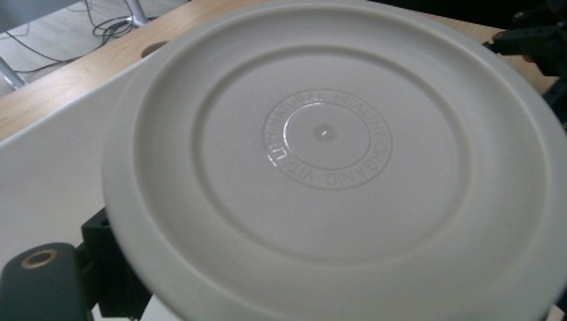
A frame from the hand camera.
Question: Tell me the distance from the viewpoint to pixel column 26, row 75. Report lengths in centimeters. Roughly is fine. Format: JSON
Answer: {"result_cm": 146}

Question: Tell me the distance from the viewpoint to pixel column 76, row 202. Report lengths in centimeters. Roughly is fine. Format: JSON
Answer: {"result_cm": 18}

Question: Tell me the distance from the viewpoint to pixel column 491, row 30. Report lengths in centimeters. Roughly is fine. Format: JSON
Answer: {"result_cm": 35}

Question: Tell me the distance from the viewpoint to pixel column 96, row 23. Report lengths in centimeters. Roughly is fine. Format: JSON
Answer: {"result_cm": 176}

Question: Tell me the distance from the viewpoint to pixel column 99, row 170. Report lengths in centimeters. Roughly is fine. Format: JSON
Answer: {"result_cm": 18}

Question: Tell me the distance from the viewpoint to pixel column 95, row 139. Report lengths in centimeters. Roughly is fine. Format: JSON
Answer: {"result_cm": 17}

